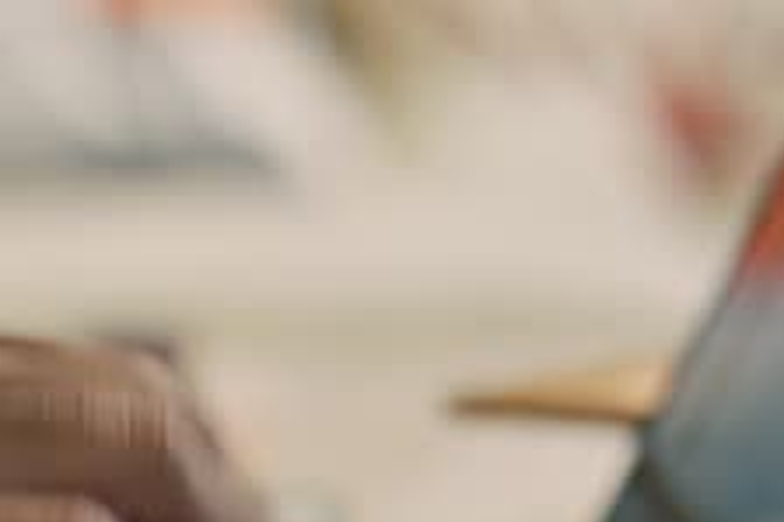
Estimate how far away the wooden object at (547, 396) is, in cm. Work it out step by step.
Endpoints: (448, 407), (673, 372)
True span: about 5.7 cm
Apparent span = sqrt((673 - 448)^2 + (407 - 372)^2) = 228 px
Focal length: about 3360 px
Distance = focal length * true span / apparent span = 3360 * 5.7 / 228 = 84.0 cm
